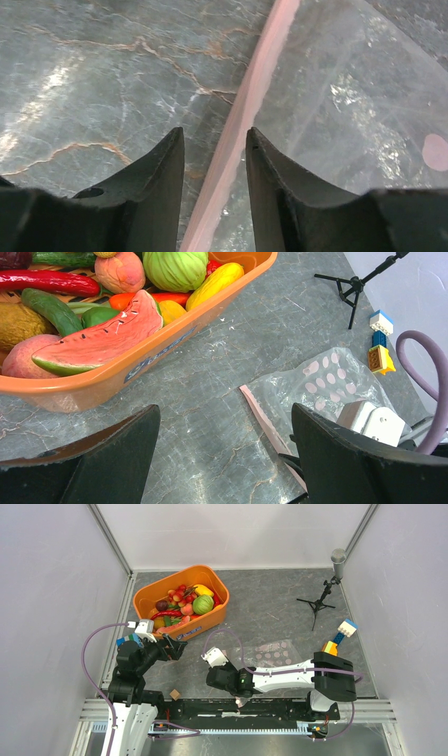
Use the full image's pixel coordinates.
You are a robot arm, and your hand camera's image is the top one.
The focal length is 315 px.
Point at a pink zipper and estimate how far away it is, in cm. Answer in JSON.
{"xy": [261, 61], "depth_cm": 20.5}
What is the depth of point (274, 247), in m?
0.073
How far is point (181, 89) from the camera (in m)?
0.196
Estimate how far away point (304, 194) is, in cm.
7.3
